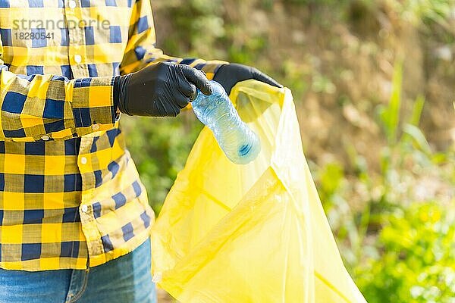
> How far off is the clear plastic bottle near column 227, row 125 from whoever took this picture? Roughly is fine.
6 ft
> Would a 0.6 ft slot accommodate the black latex glove near column 158, row 89 widthwise? Return a boolean.
true
